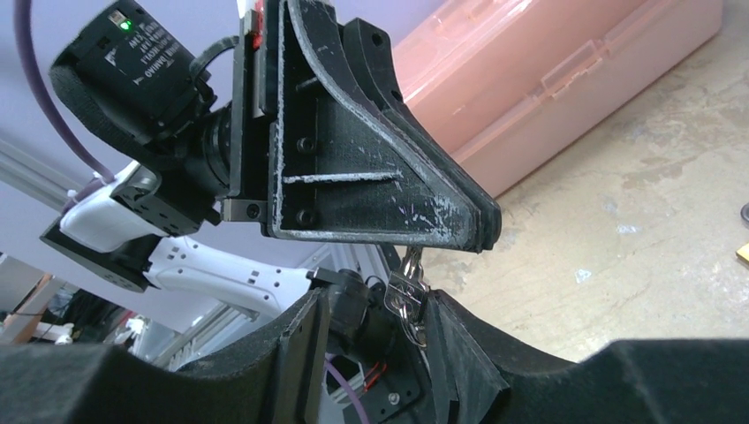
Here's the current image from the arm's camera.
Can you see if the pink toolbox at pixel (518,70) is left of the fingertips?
nope
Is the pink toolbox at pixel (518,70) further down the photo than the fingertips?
nope
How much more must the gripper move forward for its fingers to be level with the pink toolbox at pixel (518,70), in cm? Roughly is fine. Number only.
35
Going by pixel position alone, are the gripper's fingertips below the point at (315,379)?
nope
